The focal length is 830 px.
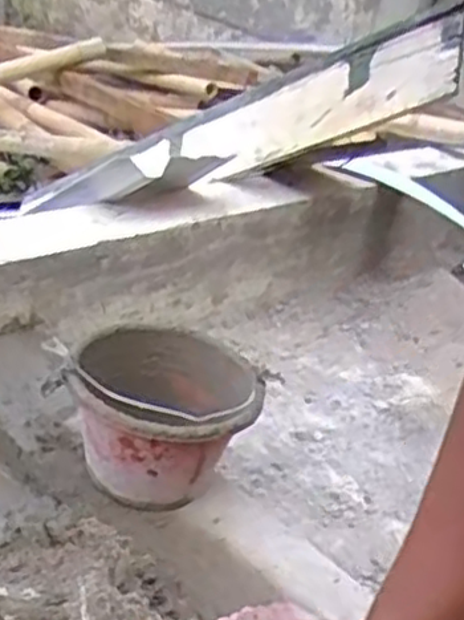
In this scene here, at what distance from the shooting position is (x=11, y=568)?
3.010 feet

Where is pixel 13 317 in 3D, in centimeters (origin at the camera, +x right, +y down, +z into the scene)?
(-35.7, 1.2, 134.0)

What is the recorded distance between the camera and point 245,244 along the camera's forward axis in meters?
1.743

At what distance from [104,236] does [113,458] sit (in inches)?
22.01

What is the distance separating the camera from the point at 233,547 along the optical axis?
100.9 cm

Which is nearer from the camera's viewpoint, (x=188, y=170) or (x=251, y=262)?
(x=188, y=170)

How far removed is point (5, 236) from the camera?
4.413ft

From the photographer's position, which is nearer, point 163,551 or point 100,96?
point 163,551

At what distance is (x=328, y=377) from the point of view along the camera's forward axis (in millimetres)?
1690

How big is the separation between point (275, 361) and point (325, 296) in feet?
1.050

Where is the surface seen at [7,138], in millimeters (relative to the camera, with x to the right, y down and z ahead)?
(-762, -576, 2835)

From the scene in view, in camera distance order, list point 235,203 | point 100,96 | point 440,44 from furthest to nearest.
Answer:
point 100,96, point 235,203, point 440,44

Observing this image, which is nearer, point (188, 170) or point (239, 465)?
point (239, 465)

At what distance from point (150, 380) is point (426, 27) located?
2.744 feet

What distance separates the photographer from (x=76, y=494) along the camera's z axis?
1.027 meters

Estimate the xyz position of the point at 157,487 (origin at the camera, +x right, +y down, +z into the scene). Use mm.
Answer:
(-92, 220, 1009)

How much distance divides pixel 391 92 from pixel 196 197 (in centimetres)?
42.6

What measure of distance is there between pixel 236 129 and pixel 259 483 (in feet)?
2.684

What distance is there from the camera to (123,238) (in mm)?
1484

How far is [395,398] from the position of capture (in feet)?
5.388

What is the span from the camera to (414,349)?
1.807m

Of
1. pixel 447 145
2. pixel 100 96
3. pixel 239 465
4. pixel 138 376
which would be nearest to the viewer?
pixel 138 376

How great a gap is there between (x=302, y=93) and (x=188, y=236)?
39.4cm
